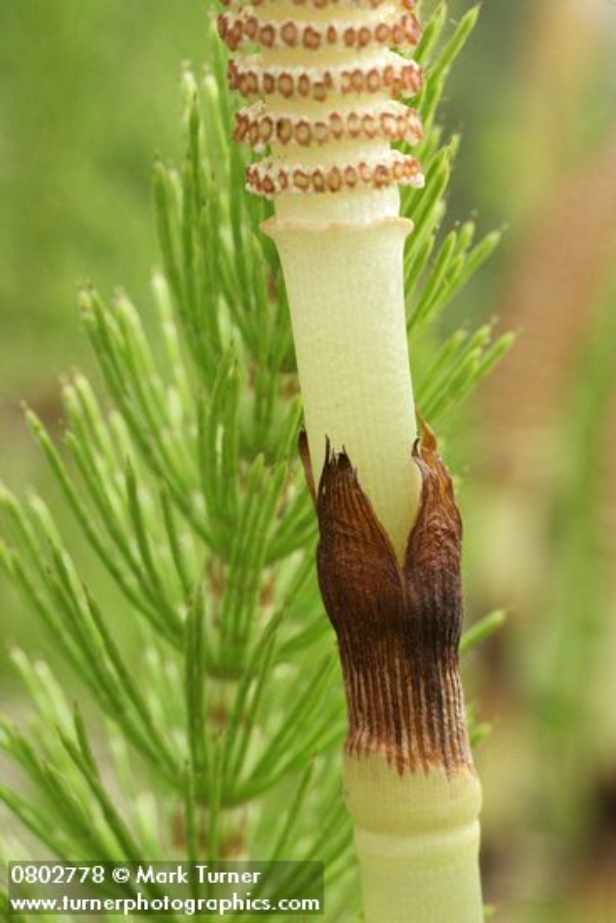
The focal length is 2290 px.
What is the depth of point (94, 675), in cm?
25.5
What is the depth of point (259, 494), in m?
0.245
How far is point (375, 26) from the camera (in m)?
0.207
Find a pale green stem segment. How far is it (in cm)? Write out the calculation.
Position in the image: (353, 339)
Edge pixels: (329, 198), (400, 557)
Apparent size = sqrt((400 - 329)**2 + (557 - 198)**2) = 366 px
Physical size ~ 3.5 cm
Distance from the camera = focal length * physical size / apparent size = 2290 * 3.5 / 366 = 21.9 cm
